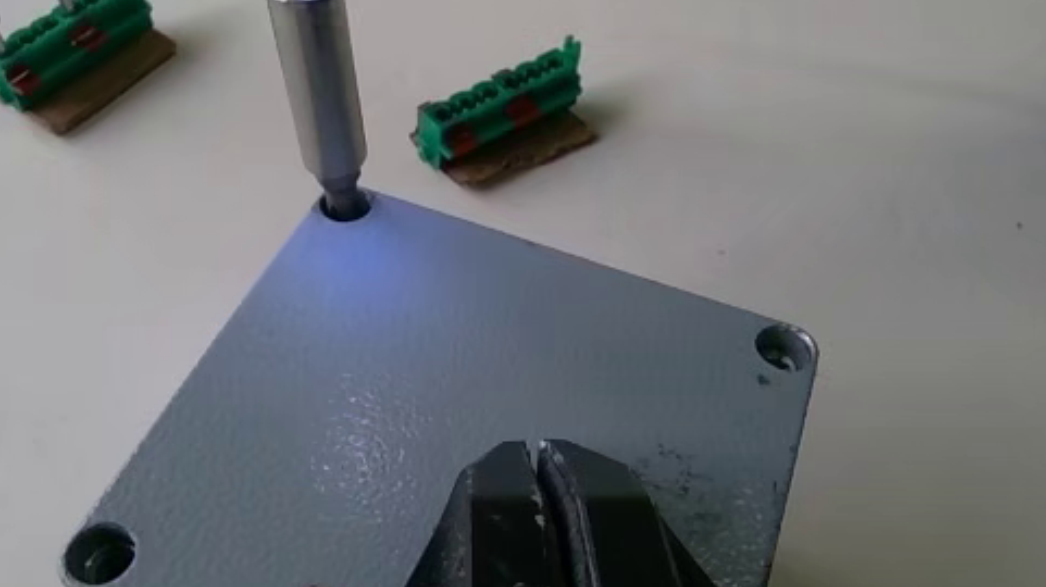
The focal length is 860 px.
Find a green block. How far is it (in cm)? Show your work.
Position in the image: (529, 92)
Endpoints: (490, 78), (514, 130)
Apparent size = √((514 - 490)² + (130 - 78)²) = 57 px
Actual size ≈ 1.4 cm
Depth = focal length × actual size / apparent size = 860 × 1.4 / 57 = 21.1 cm
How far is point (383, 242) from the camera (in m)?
0.125
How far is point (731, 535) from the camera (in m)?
0.100
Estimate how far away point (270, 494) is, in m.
0.102
